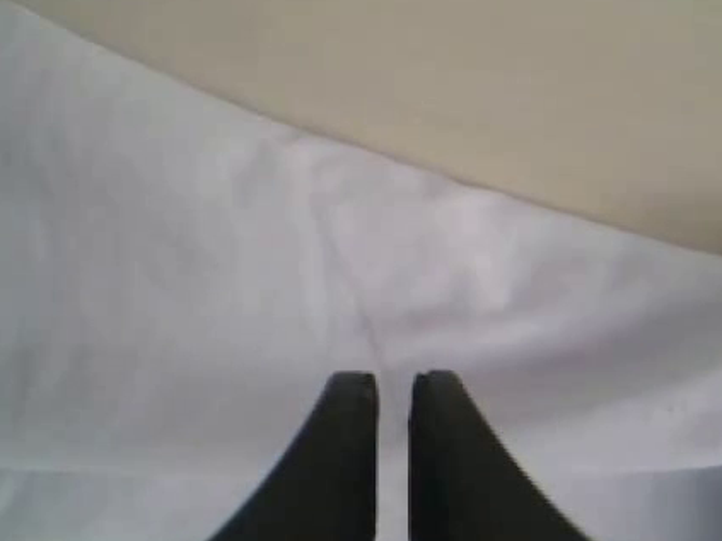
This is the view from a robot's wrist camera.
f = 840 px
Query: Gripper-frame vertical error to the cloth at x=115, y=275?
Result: It's 3.5 centimetres down in the gripper's frame.
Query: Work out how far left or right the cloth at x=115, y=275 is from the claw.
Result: Around 7.9 centimetres to the left.
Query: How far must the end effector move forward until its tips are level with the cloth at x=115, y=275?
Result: Roughly 12.4 centimetres.
